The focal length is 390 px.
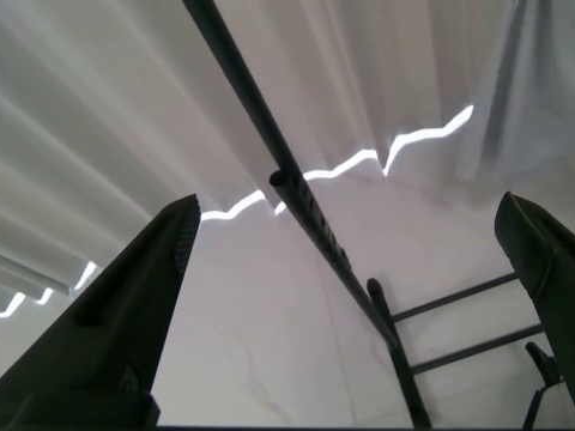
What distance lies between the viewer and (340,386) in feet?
3.29

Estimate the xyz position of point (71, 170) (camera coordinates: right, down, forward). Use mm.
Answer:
(-619, -129, 1163)

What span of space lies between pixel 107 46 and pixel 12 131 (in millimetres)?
355

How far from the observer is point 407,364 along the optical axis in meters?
0.95

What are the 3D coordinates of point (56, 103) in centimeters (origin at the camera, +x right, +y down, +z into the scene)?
(-57.1, -27.9, 100.8)

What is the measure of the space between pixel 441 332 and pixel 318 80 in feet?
2.50

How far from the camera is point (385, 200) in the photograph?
1.25 m

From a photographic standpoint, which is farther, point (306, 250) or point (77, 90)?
point (306, 250)

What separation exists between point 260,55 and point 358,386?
0.89 meters

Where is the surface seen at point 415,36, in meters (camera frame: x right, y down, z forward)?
(0.346, -0.485, 1.028)

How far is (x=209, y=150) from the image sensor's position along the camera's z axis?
121.4 cm

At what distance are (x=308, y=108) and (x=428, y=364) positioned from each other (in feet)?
2.58

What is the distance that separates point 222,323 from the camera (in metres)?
1.23

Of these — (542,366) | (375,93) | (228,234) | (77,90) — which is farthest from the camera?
(228,234)

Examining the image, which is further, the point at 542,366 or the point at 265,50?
the point at 265,50

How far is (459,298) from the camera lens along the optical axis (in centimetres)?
100.4

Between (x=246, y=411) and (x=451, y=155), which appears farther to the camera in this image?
(x=451, y=155)

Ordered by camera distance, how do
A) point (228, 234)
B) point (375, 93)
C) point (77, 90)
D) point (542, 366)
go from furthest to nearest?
point (228, 234) > point (375, 93) > point (77, 90) > point (542, 366)

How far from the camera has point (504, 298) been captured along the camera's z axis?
966mm

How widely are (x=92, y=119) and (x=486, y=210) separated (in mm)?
1129

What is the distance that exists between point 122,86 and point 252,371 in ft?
2.74

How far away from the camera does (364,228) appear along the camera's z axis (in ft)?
4.03

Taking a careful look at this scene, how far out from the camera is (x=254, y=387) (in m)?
1.09
